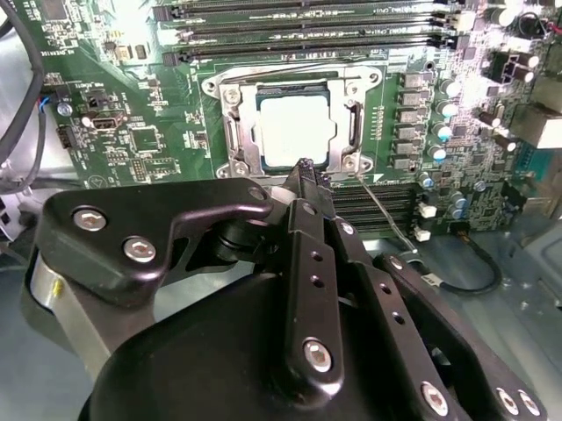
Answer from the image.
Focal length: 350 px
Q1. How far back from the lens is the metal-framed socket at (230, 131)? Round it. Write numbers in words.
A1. Eight inches.

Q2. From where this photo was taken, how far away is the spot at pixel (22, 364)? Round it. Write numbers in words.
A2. Seven inches.

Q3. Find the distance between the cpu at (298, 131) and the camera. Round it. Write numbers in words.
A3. Eight inches.

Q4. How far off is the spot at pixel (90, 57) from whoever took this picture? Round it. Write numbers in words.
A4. Seven inches.

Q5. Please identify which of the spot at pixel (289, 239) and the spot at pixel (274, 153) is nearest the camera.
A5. The spot at pixel (289, 239).

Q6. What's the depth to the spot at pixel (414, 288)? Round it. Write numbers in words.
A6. Four inches.

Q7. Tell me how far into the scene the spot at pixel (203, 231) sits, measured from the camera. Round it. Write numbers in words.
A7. Four inches.

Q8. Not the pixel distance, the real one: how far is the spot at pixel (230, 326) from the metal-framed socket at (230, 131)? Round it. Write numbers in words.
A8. Six inches.

